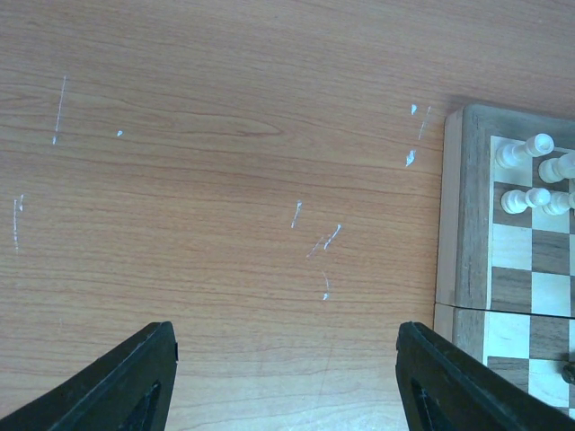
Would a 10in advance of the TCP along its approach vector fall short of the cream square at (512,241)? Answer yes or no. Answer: no
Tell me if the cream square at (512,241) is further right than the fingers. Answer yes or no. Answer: yes
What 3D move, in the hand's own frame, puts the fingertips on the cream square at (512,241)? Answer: right 6.1in; down 1.8in; forward 5.5in
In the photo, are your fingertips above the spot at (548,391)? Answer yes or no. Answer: yes
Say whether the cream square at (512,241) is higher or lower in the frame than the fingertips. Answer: higher
